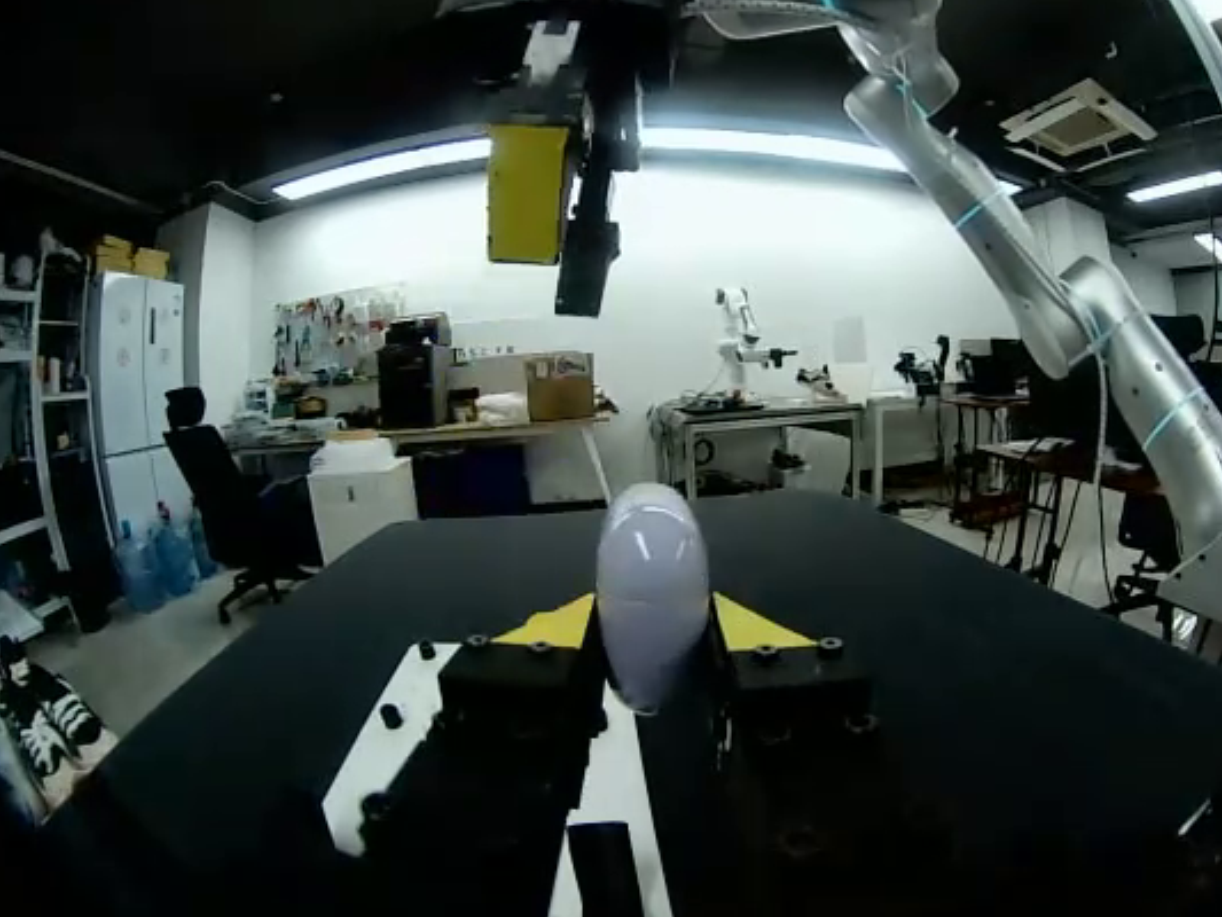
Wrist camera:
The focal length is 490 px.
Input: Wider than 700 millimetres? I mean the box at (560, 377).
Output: No
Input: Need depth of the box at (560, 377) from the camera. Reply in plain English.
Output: The distance between the lens and the box at (560, 377) is 243.7 centimetres.
